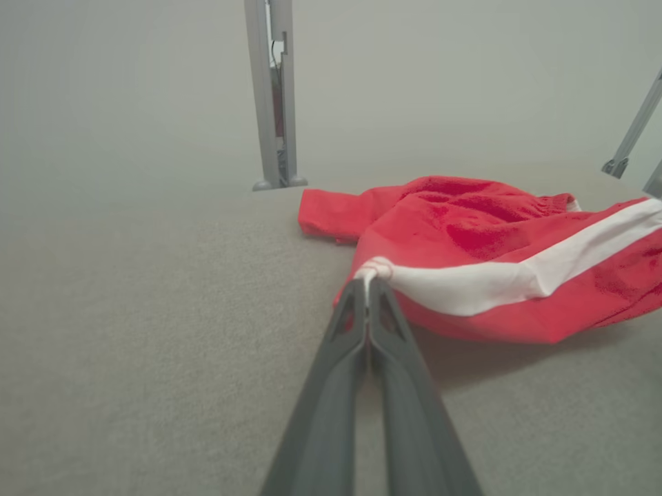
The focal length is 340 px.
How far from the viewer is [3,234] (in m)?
0.358

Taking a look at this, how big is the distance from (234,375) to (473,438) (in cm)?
15.1

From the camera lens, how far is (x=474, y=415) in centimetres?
19.7

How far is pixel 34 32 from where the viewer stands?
0.493 metres

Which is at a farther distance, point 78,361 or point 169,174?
point 169,174

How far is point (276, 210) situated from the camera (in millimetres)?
386

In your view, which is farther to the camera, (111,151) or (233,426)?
(111,151)

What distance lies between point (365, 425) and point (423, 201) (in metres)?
0.209

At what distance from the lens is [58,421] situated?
19.6 centimetres

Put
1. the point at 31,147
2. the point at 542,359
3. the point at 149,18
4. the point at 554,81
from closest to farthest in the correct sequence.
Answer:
the point at 542,359, the point at 149,18, the point at 31,147, the point at 554,81

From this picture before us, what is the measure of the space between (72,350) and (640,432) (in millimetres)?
377

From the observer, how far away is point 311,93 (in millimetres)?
650

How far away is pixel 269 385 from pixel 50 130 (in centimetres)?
59.6

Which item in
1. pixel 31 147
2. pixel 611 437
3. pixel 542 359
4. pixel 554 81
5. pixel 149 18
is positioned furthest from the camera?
pixel 554 81

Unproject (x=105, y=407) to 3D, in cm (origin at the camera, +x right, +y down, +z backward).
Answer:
(-12.9, 9.2, -20.2)

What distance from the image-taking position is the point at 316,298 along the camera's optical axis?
0.881 feet

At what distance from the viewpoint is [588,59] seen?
28.46 inches

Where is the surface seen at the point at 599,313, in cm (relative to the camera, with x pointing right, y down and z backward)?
(18.2, 4.4, -20.5)

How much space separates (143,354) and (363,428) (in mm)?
149

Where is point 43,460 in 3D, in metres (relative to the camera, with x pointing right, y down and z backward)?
(-0.149, 0.111, -0.181)

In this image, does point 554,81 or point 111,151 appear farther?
point 554,81

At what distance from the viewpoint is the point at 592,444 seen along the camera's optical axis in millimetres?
183

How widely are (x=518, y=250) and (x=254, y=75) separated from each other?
54.3 centimetres
